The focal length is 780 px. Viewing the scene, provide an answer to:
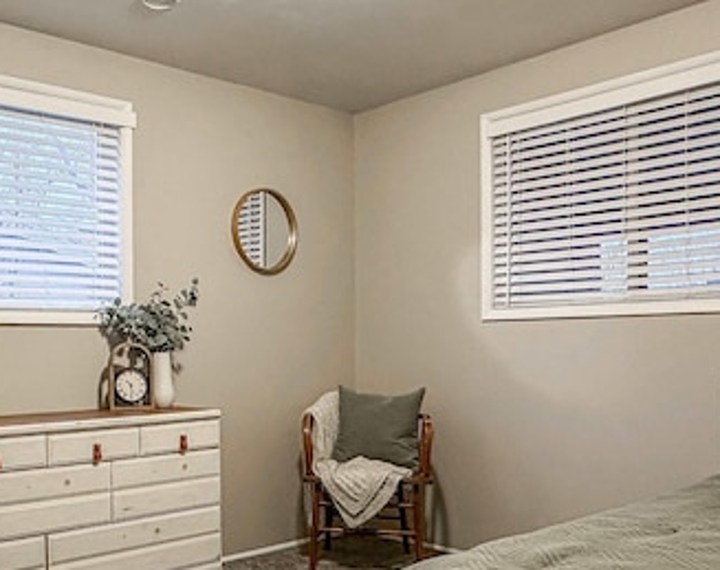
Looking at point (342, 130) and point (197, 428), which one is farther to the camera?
point (342, 130)

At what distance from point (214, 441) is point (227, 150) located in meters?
1.61

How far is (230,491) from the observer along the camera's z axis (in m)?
4.05

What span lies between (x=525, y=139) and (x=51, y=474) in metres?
2.80

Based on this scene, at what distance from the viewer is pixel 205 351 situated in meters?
4.00

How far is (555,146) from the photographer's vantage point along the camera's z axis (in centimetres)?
409

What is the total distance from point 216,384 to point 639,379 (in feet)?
6.58

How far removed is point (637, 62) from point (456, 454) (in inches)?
80.9

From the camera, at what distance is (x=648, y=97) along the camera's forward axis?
3.77 metres

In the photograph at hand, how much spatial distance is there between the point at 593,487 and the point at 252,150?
242 centimetres

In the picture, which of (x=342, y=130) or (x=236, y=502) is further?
(x=342, y=130)

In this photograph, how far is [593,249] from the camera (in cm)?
395

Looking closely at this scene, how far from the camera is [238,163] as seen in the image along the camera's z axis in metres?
4.24

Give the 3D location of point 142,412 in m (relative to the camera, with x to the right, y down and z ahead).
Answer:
(-0.97, 0.57, 3.34)

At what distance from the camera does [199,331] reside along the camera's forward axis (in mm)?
3979

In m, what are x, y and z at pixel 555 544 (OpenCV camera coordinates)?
(0.45, 0.61, 1.88)

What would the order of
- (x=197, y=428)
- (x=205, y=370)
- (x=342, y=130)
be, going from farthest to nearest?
(x=342, y=130) → (x=205, y=370) → (x=197, y=428)

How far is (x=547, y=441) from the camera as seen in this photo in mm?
3967

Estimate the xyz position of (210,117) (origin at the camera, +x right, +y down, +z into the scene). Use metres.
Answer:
(-0.79, -0.87, 4.12)

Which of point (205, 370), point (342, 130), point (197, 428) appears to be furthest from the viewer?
point (342, 130)

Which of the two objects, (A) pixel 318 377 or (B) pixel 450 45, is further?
(A) pixel 318 377

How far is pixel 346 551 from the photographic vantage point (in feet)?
13.8

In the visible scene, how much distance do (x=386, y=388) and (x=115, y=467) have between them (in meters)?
1.96
